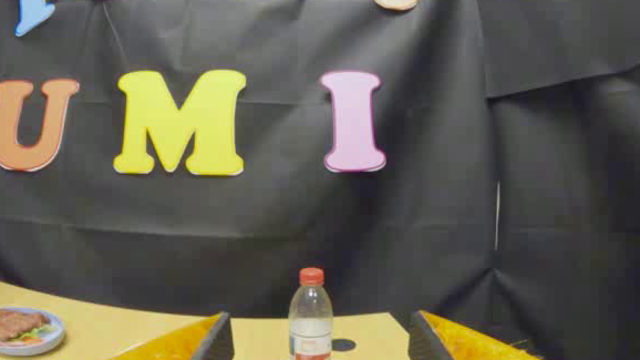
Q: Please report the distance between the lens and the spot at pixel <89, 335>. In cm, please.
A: Somewhere near 51.8 cm.
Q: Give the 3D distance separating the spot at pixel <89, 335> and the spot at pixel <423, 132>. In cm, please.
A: Best guess: 102.1 cm.
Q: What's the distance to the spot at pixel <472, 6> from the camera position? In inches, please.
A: The camera is 39.3 in from the spot at pixel <472, 6>.
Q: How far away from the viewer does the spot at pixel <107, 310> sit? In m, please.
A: The spot at pixel <107, 310> sits about 0.661 m away.
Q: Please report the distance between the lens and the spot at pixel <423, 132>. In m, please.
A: 0.992 m, roughly.
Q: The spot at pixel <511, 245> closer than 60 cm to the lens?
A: no
